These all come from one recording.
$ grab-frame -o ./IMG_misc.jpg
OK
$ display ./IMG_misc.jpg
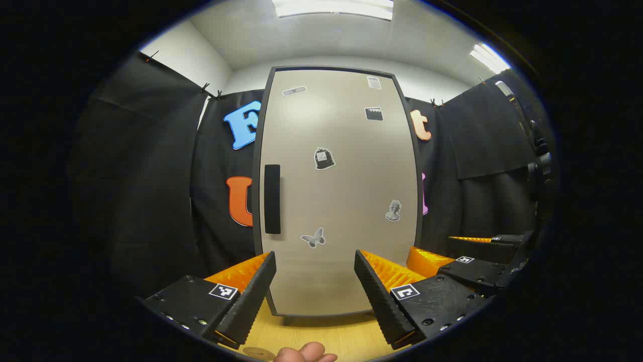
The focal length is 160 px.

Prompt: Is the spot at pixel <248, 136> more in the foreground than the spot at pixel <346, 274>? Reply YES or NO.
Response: NO

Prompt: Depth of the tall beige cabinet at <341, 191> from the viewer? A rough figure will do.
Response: 31 cm

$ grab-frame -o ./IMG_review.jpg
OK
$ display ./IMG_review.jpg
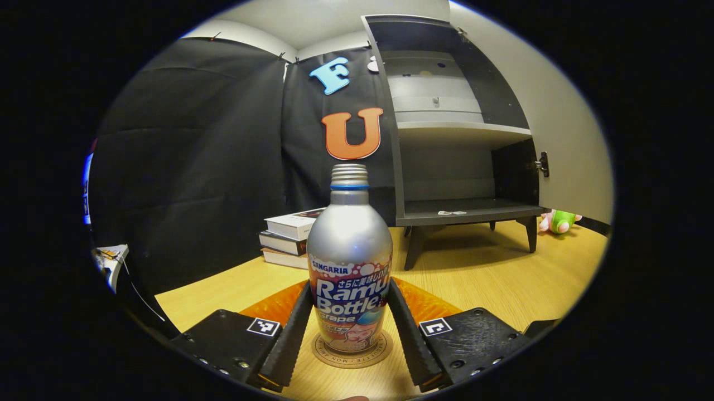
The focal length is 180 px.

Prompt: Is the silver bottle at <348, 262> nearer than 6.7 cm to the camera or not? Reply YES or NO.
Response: NO

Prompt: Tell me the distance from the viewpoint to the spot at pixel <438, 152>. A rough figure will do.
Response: 47 cm

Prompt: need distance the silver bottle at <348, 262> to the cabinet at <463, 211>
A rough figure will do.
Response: 31 cm

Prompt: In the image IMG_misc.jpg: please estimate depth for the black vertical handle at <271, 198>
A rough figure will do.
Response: 28 cm

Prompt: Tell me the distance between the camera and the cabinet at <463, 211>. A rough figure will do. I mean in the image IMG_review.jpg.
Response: 31 cm

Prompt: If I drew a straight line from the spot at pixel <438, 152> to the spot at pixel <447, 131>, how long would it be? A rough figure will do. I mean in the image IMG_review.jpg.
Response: 20 cm

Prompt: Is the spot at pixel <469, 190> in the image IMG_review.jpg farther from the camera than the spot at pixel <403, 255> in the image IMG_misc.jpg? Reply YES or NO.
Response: YES

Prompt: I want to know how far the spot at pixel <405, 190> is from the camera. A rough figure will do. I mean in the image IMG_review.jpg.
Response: 52 cm

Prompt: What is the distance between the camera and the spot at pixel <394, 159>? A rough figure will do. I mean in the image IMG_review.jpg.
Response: 29 cm

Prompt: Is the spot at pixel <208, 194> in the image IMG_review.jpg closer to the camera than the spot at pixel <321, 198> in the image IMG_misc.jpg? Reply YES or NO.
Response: NO

